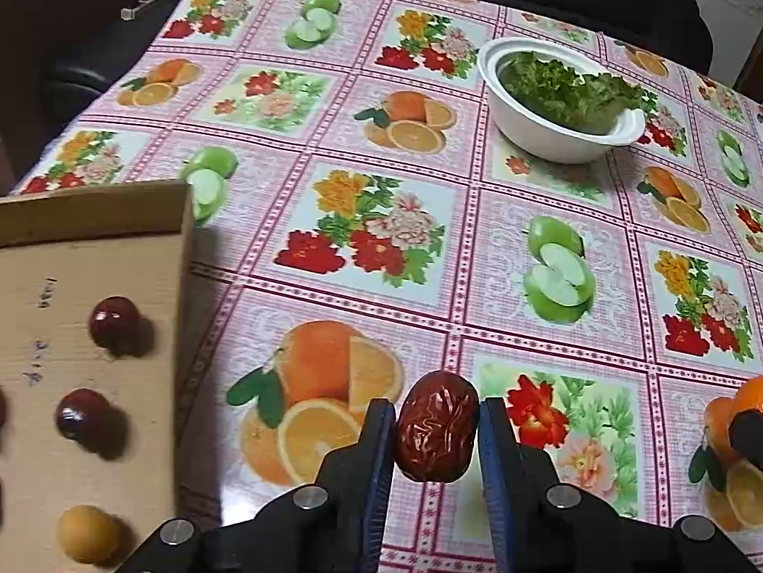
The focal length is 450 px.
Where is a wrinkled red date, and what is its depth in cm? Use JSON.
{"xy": [439, 411], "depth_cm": 11.4}
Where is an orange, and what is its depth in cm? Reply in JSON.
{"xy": [314, 428], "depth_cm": 19.1}
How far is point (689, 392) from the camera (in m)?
0.239
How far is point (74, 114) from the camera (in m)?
0.859
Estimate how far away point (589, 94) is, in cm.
31.4
